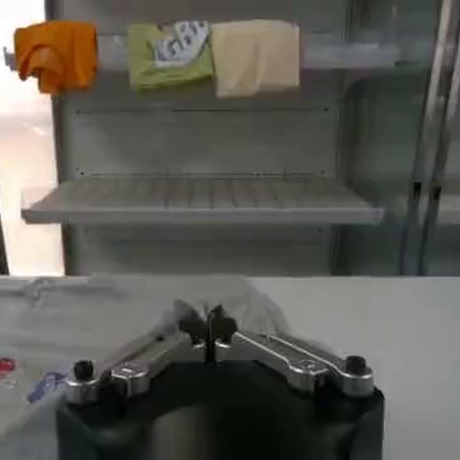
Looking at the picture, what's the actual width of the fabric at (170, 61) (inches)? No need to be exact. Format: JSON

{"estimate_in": 7}

